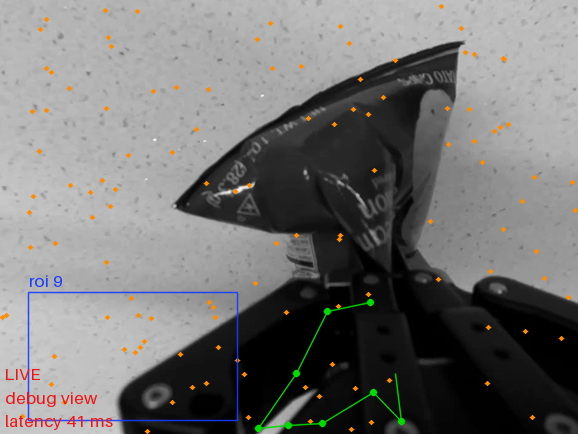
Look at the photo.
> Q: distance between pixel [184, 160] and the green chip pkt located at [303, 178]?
Estimated: 15.4 cm.
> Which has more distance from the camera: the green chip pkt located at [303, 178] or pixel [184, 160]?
Pixel [184, 160], it's more distant.
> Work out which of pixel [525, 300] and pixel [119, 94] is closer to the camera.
Pixel [525, 300].
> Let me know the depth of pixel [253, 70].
Somewhere near 24.5 cm.
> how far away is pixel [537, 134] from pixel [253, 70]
Straight line: 17.3 cm.
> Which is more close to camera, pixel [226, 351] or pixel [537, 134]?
It looks like pixel [226, 351] is nearer.
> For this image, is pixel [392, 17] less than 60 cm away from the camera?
Yes
